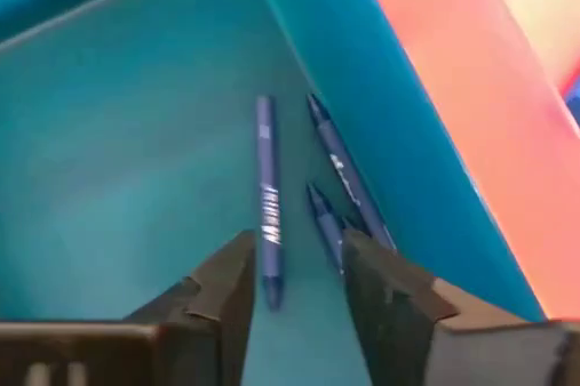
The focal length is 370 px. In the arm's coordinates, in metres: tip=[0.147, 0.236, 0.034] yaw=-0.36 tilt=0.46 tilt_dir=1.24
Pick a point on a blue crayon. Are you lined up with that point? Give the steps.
Blue crayon: at (270, 241)
Spot straight below the gripper: (297, 241)
Gap right in the image ≈ -0.011 m
Gap up in the image ≈ 0.000 m
Image right, in the arm's axes = (cos(yaw), sin(yaw)) = (cos(-0.36), sin(-0.36)) = (0.936, -0.352)
Image up, in the arm's axes = (-sin(yaw), cos(yaw)) = (0.352, 0.936)
Move = gap right × image right + gap up × image up = -0.011 × (0.936, -0.352) + 0.000 × (0.352, 0.936) = (-0.010, 0.004) m
New position = tip + move = (0.147, 0.236) + (-0.010, 0.004) = (0.137, 0.240) m
Length of the move = √((-0.010)² + 0.004²) = 0.011 m
Lined up (within 0.02 m)? 0.011 < 0.02, so yes
